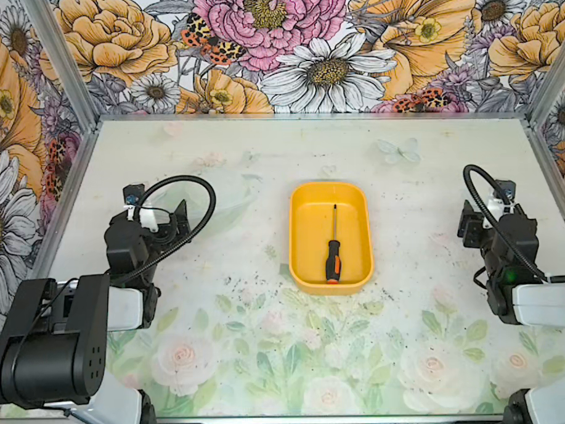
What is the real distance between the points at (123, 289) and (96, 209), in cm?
47.4
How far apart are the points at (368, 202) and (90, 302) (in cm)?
68.7
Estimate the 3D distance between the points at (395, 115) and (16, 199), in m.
0.930
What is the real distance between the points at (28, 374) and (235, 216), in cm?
60.8
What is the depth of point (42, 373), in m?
0.452
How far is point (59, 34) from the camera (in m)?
1.068
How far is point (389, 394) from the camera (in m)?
0.813
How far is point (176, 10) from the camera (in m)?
1.041
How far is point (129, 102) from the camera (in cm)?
125.0
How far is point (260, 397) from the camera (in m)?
0.810
